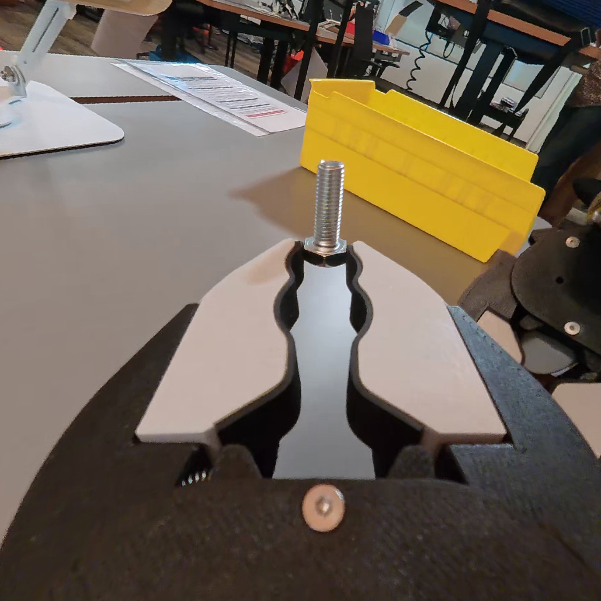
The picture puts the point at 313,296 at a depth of 27.6 cm.
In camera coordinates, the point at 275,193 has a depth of 38.2 cm.
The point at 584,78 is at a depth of 144.6 cm.
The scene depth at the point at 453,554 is 4.7 cm.
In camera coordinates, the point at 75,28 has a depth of 323.4 cm.
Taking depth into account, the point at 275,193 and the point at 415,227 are 17.4 cm apart.
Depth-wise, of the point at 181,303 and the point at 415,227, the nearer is the point at 181,303.
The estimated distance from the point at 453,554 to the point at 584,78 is 220.4 cm.
